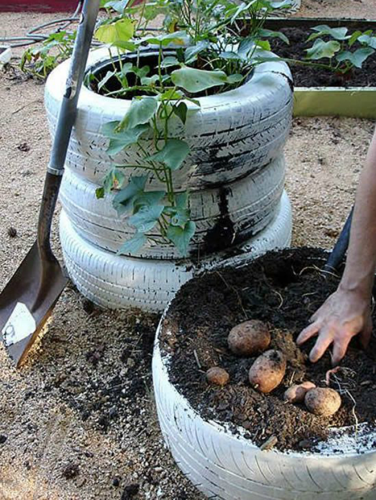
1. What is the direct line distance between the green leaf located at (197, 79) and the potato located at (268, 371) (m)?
approx. 0.678 m
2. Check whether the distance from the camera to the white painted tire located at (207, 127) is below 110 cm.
no
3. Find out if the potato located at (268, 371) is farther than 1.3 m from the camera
yes
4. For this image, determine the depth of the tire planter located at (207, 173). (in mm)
approx. 2207 mm
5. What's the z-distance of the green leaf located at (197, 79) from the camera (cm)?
approx. 203.8 cm
